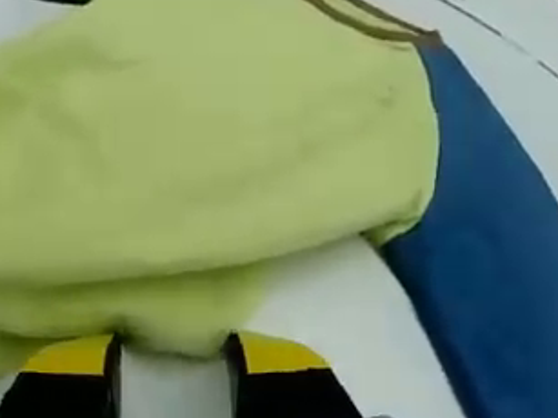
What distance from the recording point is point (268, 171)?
158mm

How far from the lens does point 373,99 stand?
0.213 m

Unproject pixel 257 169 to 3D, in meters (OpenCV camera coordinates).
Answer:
(-0.009, -0.016, 0.158)

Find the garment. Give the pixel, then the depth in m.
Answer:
(146, 151), 0.157 m

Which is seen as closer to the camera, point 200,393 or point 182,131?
point 200,393

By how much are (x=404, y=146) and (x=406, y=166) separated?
0.017 metres

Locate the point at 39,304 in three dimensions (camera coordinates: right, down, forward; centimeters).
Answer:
(-7.1, 3.2, 9.9)

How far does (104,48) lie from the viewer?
19.8cm

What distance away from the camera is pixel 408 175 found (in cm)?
16.9

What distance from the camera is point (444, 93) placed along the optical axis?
232 millimetres

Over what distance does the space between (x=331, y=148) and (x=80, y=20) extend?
0.177 meters

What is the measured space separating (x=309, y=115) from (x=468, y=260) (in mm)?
107

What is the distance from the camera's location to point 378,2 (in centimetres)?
32.3

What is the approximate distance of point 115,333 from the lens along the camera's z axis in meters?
0.107

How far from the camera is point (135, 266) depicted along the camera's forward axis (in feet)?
0.371

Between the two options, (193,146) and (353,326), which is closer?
(353,326)

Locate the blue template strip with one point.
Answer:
[509, 297]

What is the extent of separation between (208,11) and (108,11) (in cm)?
7.4

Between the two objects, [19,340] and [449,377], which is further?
[449,377]
